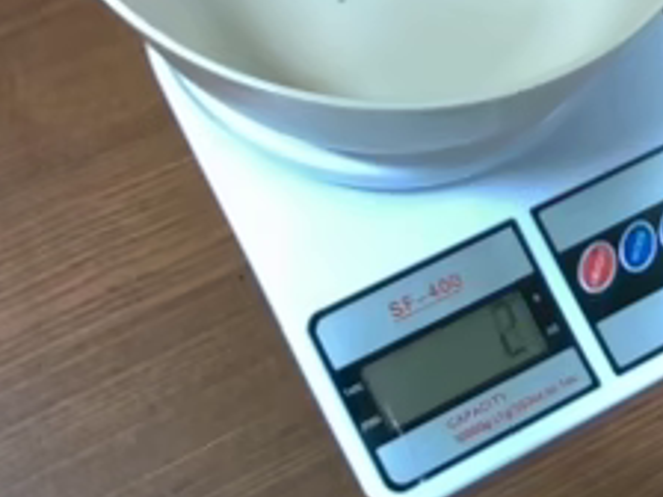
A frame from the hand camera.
distance from camera to the scale @ (557, 309)	27.3 cm
distance from camera to pixel (492, 72)	27.6 cm
pixel (36, 152) to the scale @ (557, 309) straight line	16.7 cm
depth at pixel (28, 202)	31.4 cm
pixel (36, 152) depth	31.9 cm
camera range to pixel (442, 483)	26.3 cm
measured depth of pixel (90, 122)	32.1 cm
camera-to-pixel (184, 87) distance	29.7 cm
